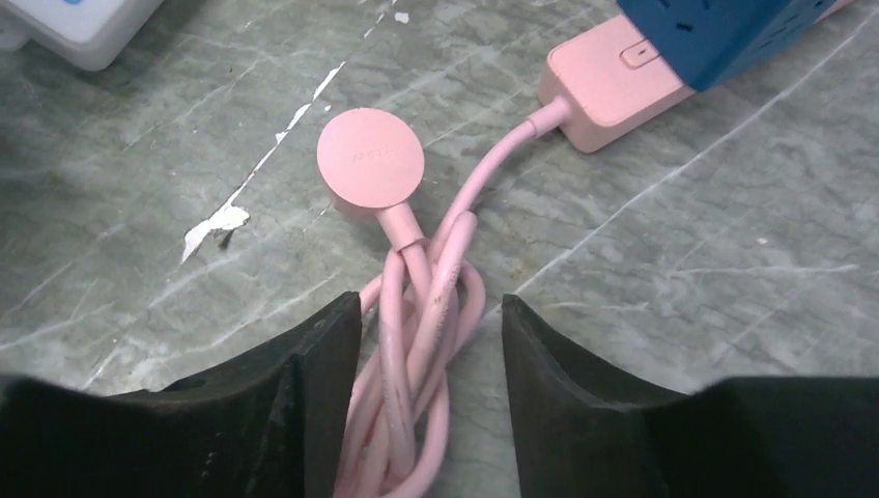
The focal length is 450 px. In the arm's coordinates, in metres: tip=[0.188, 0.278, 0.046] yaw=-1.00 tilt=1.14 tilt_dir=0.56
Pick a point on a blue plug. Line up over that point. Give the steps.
Blue plug: at (715, 36)
Where the gripper would land: (430, 303)
Offset right in the image ≈ 0.105 m
Offset up in the image ≈ 0.098 m
Image right, in the arm's axes = (cos(yaw), sin(yaw)) = (cos(-1.00), sin(-1.00)) = (0.540, -0.841)
Image up, in the arm's axes = (-sin(yaw), cos(yaw)) = (0.841, 0.540)
Move = offset right × image right + offset up × image up = 0.105 × (0.540, -0.841) + 0.098 × (0.841, 0.540) = (0.139, -0.035) m
Goal = tip + move = (0.188, 0.278) + (0.139, -0.035) = (0.327, 0.243) m
Distance to move = √(0.139² + (-0.035)²) = 0.143 m
Lined up to begin with (within 0.02 m)? 0.143 ≥ 0.02, so no
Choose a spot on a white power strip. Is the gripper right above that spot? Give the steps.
White power strip: at (83, 28)
Where the gripper would land: (430, 303)
Offset right in the image ≈ -0.138 m
Offset up in the image ≈ 0.107 m
Image right, in the arm's axes = (cos(yaw), sin(yaw)) = (cos(-1.00), sin(-1.00)) = (0.540, -0.841)
Image up, in the arm's axes = (-sin(yaw), cos(yaw)) = (0.841, 0.540)
Move = offset right × image right + offset up × image up = -0.138 × (0.540, -0.841) + 0.107 × (0.841, 0.540) = (0.015, 0.174) m
Goal = tip + move = (0.188, 0.278) + (0.015, 0.174) = (0.203, 0.452) m
Distance to move = √(0.015² + 0.174²) = 0.175 m
Lined up (within 0.02 m)? 0.175 ≥ 0.02, so no
